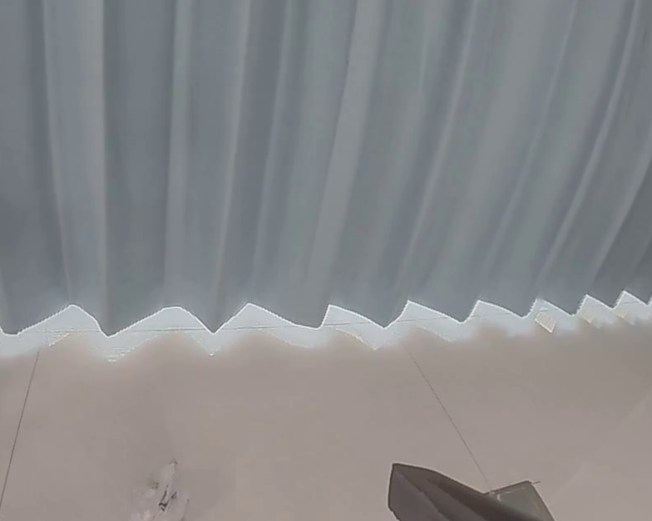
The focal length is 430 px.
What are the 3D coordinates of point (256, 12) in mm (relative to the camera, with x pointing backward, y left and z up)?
(-582, 85, 366)

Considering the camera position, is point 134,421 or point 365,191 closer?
point 134,421

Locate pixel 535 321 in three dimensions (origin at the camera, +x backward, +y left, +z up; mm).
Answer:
(-1173, -580, -157)

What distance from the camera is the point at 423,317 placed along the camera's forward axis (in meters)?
1.088

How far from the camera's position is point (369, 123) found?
74.7 cm

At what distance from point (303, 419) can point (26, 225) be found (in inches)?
24.30

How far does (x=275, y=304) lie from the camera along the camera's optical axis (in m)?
0.918

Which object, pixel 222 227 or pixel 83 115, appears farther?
pixel 222 227

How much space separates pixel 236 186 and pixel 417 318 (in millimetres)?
589

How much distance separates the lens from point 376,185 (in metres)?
0.826

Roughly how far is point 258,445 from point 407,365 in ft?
1.268

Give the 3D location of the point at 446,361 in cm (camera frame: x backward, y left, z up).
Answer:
(-96.3, -27.1, -21.7)

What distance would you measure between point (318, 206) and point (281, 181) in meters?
0.082

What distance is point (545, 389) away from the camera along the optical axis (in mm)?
943

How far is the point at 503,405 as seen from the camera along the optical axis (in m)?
0.873

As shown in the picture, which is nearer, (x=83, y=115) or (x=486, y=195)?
(x=83, y=115)

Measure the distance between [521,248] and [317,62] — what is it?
0.656 metres

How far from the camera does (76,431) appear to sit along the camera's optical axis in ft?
1.967

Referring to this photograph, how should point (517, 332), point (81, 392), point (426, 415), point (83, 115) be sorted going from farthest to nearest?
point (517, 332) > point (426, 415) > point (81, 392) > point (83, 115)

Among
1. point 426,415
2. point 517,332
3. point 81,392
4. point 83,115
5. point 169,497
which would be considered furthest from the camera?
point 517,332

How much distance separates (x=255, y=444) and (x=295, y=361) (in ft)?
0.733

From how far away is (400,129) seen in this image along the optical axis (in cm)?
78.3

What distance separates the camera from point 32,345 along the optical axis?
2.397 feet
